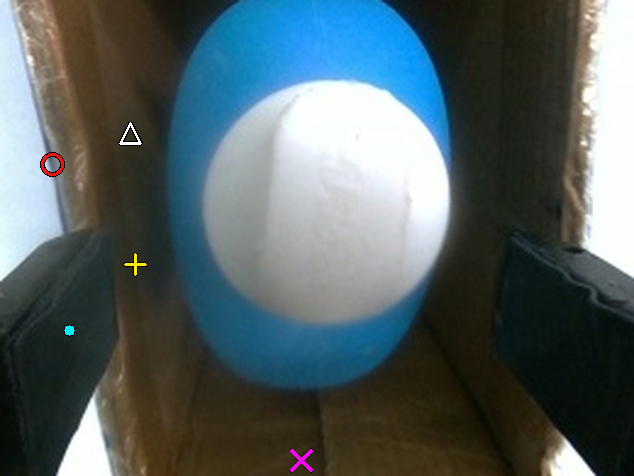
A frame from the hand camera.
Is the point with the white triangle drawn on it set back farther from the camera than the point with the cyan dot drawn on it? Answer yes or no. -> Yes
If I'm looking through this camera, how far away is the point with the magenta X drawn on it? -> 13.7 cm
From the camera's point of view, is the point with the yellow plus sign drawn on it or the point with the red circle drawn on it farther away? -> The point with the yellow plus sign drawn on it
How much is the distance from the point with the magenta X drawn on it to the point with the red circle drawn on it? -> 9.4 cm
